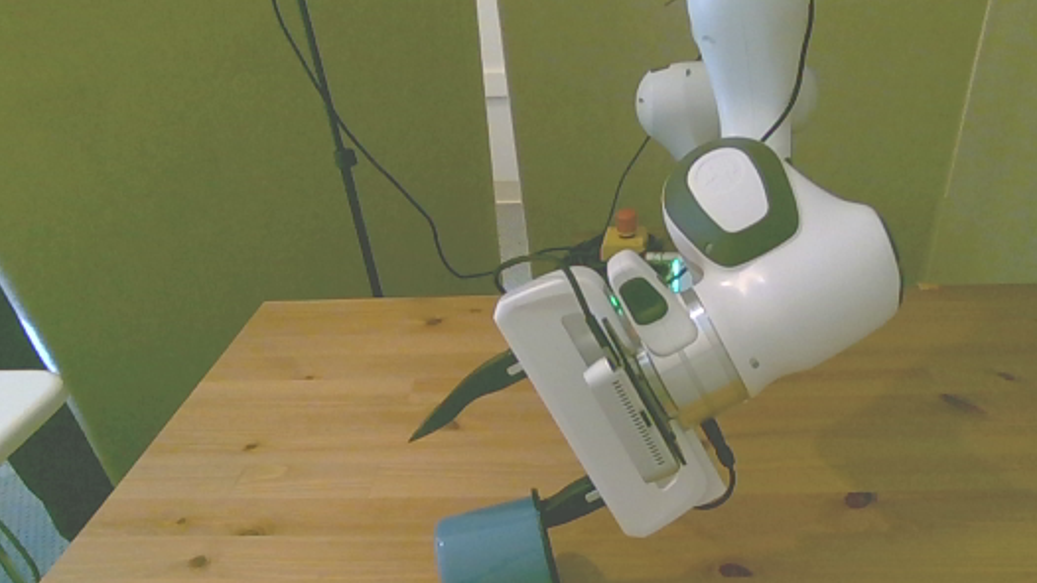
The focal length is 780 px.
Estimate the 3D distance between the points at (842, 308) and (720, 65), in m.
0.282
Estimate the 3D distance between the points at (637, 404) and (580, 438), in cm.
4.6
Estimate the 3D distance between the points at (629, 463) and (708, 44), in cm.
36.5
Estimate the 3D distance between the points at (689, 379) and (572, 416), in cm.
8.7
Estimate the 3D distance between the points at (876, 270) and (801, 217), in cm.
6.1
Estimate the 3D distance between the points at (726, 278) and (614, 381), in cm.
10.2
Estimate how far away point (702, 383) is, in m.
0.499
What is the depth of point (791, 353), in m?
0.500
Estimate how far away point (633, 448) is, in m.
0.537
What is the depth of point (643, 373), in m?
0.513
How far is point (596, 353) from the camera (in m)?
0.522
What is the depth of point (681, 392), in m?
0.500
